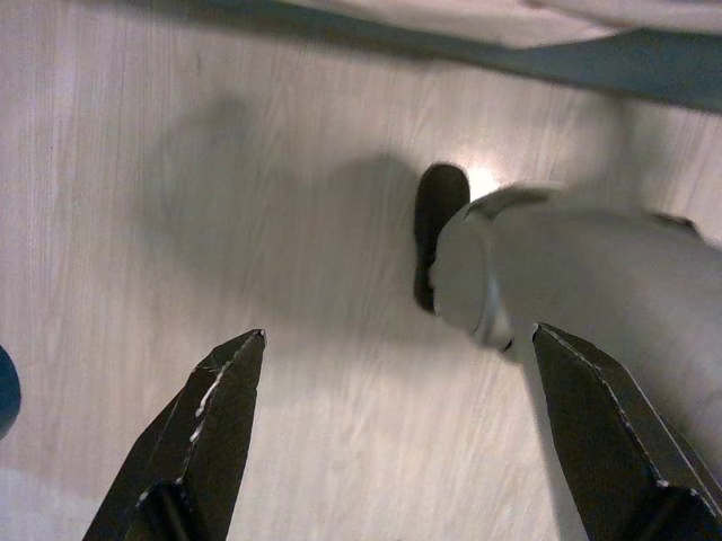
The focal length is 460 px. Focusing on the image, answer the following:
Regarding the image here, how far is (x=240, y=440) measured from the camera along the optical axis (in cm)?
9.2

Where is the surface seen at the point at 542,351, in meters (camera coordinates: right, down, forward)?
(0.042, 0.019, 0.108)

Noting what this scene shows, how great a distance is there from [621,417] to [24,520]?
89.3 cm

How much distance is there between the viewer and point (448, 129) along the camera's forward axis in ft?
1.773

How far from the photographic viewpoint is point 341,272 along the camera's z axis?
58.6 cm

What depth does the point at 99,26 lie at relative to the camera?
536 millimetres

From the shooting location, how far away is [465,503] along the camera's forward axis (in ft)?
2.166

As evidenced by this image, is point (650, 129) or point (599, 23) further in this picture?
point (650, 129)

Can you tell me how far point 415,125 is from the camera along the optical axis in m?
0.542

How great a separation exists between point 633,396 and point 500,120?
51.1 cm

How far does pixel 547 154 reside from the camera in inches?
21.54

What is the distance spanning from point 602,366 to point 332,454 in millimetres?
621

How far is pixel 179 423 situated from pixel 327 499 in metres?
0.669

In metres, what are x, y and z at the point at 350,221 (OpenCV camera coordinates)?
(-0.018, -0.060, 0.573)

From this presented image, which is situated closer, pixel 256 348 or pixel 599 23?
pixel 256 348

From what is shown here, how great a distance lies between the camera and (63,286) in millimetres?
607

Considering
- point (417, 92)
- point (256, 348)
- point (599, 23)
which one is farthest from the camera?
point (417, 92)

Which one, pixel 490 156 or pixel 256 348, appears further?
pixel 490 156

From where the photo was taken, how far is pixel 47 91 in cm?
56.3

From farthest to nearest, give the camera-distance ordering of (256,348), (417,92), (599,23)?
(417,92)
(599,23)
(256,348)

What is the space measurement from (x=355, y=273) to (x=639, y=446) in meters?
0.518

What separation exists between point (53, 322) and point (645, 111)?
0.798 m

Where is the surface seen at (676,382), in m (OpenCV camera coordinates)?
(0.072, 0.026, 0.106)
